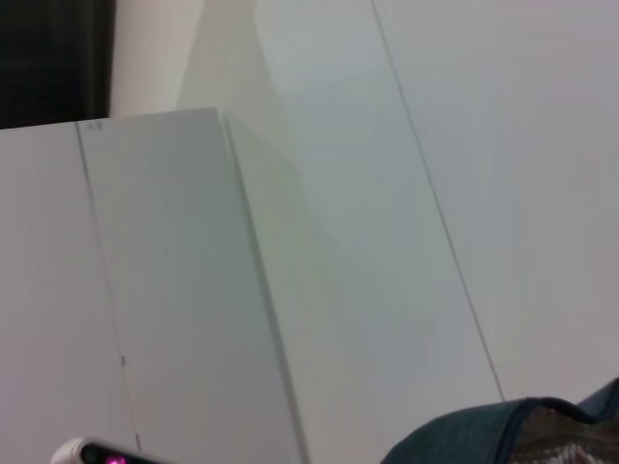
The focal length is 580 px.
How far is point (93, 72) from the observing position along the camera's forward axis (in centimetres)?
341.1

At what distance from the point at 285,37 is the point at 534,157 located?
62.4 cm

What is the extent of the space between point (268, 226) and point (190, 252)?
236 millimetres

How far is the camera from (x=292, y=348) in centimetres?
144.5

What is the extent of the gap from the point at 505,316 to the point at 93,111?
3627mm

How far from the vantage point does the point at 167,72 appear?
2.155 metres

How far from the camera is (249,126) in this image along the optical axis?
147.1 centimetres

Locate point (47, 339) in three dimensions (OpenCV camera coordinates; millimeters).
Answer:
(-646, 255, 1425)

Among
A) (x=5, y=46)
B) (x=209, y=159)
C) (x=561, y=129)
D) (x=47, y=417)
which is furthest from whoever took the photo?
(x=5, y=46)

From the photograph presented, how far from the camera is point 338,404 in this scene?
4.006 ft

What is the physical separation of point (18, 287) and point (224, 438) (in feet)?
2.041

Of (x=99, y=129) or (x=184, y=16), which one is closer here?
(x=99, y=129)

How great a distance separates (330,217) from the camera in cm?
104.5

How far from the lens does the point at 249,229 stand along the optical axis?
1.585m

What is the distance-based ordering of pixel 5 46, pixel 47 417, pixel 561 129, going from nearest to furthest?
pixel 561 129, pixel 47 417, pixel 5 46

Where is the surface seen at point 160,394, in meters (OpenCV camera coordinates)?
(-0.381, 0.394, 1.443)

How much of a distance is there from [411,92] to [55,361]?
3.618 ft

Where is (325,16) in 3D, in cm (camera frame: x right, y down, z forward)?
(1.5, -34.8, 94.4)

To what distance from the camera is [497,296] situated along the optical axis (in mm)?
688

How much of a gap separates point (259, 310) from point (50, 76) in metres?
3.459

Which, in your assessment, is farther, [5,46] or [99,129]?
[5,46]

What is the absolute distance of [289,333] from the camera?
144.2 centimetres

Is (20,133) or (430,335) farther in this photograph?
(20,133)
